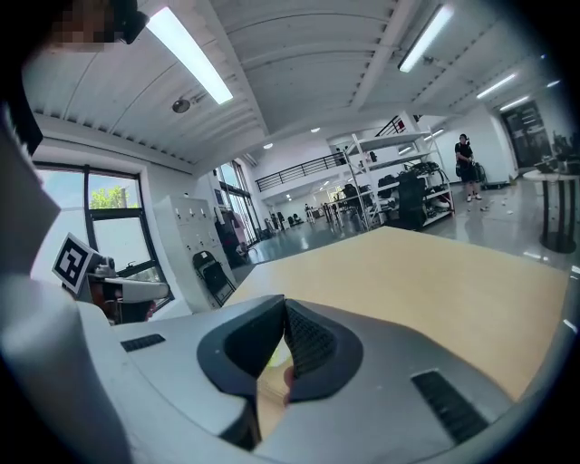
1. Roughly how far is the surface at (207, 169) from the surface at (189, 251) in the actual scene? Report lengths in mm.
approx. 1767 millimeters
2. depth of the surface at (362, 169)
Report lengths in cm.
approx. 196.1 centimeters
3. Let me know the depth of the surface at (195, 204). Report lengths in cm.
approx. 186.1 centimeters
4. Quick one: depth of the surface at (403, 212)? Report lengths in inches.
approx. 63.8 inches
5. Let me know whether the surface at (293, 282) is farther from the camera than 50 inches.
no
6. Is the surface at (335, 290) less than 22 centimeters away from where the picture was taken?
no
